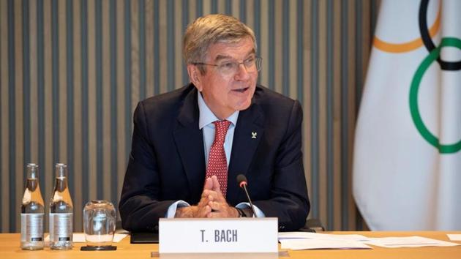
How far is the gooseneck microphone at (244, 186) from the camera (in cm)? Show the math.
Edge pixels: (240, 174), (253, 216)
True size across the line of sight ≈ 14.6 cm
Size in pixels = sqrt((253 - 240)^2 + (216 - 174)^2) = 44 px
Focal length ≈ 1610 px
Distance = focal length * true size / size in pixels = 1610 * 14.6 / 44 = 534.2 cm
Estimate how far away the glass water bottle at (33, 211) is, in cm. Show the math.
Edge pixels: (32, 163), (32, 250)
True size across the line of sight ≈ 27.1 cm
Size in pixels = 250 - 163 = 87 px
Distance = focal length * true size / size in pixels = 1610 * 27.1 / 87 = 501.5 cm
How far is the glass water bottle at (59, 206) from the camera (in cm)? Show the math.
Edge pixels: (61, 163), (61, 249)
True size across the line of sight ≈ 26.8 cm
Size in pixels = 249 - 163 = 86 px
Distance = focal length * true size / size in pixels = 1610 * 26.8 / 86 = 501.7 cm
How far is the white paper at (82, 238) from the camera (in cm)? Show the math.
Edge pixels: (44, 237), (125, 237)
True size across the line of sight ≈ 28.1 cm
Size in pixels = 125 - 44 = 81 px
Distance = focal length * true size / size in pixels = 1610 * 28.1 / 81 = 558.5 cm
